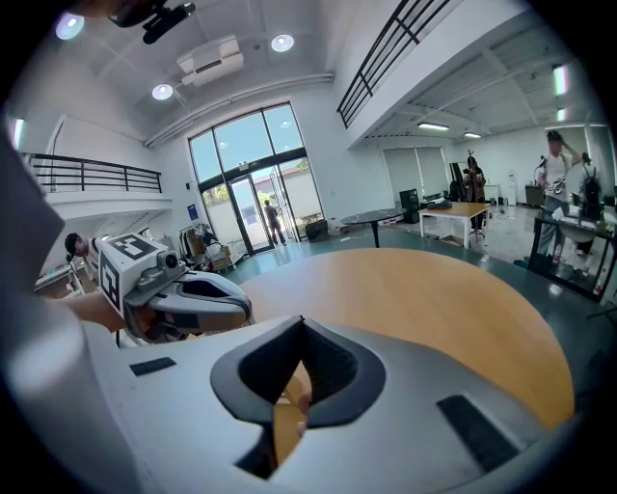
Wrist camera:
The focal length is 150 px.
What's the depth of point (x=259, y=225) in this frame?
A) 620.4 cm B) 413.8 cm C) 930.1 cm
B)
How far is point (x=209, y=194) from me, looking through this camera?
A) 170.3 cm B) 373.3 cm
B)
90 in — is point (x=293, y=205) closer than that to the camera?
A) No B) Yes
A)
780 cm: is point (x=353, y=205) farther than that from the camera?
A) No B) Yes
A)
